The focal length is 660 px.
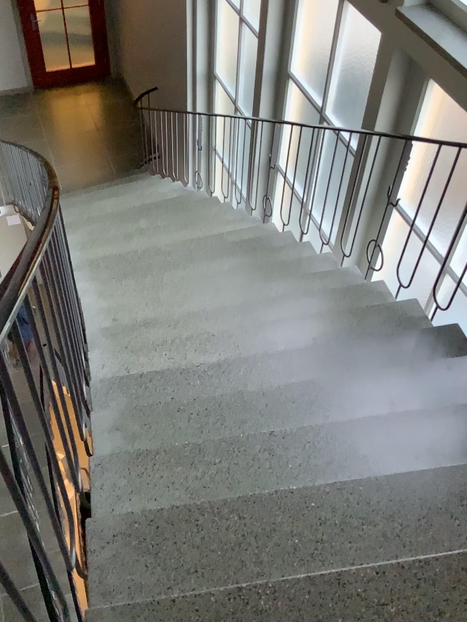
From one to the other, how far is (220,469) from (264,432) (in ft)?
0.86

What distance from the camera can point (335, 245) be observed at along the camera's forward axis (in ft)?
14.1

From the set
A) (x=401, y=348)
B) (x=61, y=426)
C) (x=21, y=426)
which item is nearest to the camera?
(x=21, y=426)

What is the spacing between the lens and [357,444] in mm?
2117

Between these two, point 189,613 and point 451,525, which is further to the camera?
point 451,525

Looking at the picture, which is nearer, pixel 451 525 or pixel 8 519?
pixel 8 519

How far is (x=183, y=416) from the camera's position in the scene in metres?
2.38

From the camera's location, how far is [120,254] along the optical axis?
4790 mm

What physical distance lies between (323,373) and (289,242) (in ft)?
7.24

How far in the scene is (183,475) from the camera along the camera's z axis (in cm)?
199

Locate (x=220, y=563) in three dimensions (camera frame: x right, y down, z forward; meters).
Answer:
(-0.03, 0.63, 1.63)

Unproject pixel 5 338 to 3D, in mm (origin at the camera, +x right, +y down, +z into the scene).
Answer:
(-358, 44, 1025)

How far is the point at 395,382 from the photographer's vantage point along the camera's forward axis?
2528mm

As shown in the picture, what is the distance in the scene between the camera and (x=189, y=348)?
3018 mm

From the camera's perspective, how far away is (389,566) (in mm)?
1496

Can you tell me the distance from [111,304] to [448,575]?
2651mm

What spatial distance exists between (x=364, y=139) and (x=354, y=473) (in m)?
2.45

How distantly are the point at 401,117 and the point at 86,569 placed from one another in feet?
10.1

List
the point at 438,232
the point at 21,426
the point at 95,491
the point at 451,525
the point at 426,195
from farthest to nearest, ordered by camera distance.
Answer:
1. the point at 426,195
2. the point at 438,232
3. the point at 95,491
4. the point at 451,525
5. the point at 21,426

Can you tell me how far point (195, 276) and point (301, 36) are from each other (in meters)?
1.93

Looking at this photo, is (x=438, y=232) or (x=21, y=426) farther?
(x=438, y=232)

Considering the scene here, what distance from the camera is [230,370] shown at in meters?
2.74

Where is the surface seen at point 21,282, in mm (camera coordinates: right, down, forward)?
(-414, -55, 1281)
